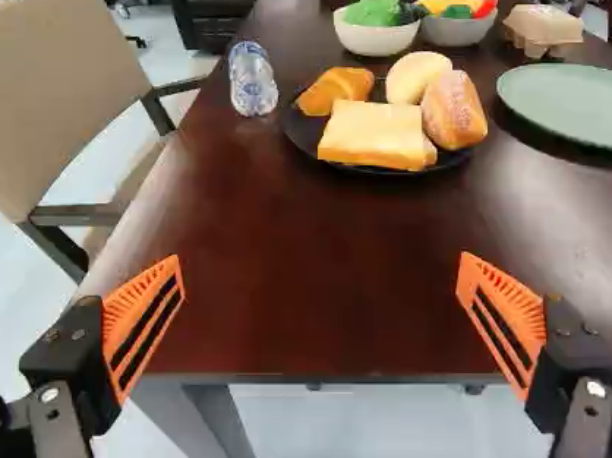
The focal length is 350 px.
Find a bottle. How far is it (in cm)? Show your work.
Position in the image: (254, 79)
Endpoints: (230, 80), (272, 76)
Size in pixels = √((272 - 230)² + (80 - 76)²) = 42 px
Physical size ≈ 5.8 cm
Depth = focal length × physical size / size in pixels = 350 × 5.8 / 42 = 48.3 cm
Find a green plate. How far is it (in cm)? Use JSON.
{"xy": [602, 110], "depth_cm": 48.7}
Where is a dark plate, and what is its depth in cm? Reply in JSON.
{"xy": [303, 142], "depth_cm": 41.9}
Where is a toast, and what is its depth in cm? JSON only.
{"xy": [377, 136], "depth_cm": 37.7}
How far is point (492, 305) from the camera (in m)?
0.145
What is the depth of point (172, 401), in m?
0.299
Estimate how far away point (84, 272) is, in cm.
65.8
